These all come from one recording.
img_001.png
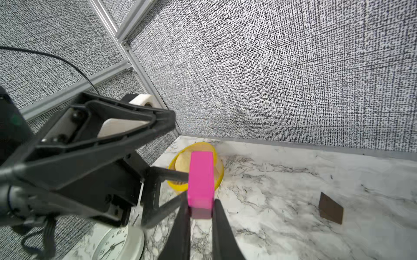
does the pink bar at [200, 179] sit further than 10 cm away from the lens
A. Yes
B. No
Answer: B. No
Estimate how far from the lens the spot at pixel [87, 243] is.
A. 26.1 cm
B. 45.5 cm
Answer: B. 45.5 cm
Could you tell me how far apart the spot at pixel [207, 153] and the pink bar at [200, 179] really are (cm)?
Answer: 1.9 cm
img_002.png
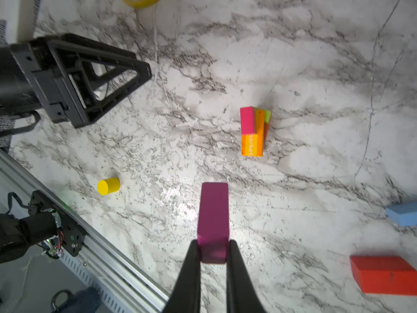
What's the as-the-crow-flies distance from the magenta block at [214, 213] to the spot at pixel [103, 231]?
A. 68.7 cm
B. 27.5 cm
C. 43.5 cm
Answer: C. 43.5 cm
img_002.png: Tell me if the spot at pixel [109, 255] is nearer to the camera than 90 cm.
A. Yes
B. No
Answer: A. Yes
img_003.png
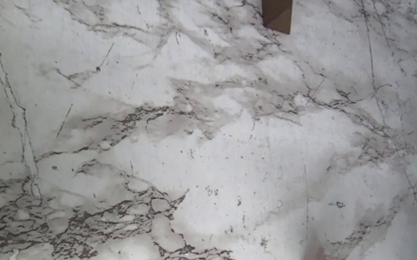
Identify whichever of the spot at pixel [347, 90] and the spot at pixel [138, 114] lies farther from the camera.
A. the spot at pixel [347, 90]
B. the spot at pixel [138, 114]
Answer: A. the spot at pixel [347, 90]
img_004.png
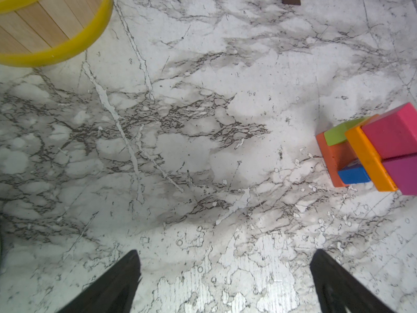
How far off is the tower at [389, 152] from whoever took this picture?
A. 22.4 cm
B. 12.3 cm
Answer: B. 12.3 cm
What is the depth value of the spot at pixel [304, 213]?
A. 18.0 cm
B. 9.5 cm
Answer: A. 18.0 cm
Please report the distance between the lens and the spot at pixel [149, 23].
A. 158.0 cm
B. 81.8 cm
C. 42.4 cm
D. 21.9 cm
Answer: D. 21.9 cm
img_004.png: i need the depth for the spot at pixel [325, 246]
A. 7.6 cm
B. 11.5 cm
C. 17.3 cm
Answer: C. 17.3 cm
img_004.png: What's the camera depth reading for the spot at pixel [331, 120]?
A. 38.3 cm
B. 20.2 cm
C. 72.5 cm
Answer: B. 20.2 cm
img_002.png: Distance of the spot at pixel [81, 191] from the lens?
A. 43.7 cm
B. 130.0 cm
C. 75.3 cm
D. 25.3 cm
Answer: A. 43.7 cm
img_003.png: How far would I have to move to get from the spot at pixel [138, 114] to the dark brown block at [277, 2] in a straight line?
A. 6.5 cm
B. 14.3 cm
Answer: B. 14.3 cm
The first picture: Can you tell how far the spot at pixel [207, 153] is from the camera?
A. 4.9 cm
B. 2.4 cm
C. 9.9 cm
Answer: C. 9.9 cm
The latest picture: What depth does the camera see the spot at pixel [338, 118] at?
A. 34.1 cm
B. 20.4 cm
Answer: B. 20.4 cm
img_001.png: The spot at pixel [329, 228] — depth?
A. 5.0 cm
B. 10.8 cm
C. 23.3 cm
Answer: C. 23.3 cm
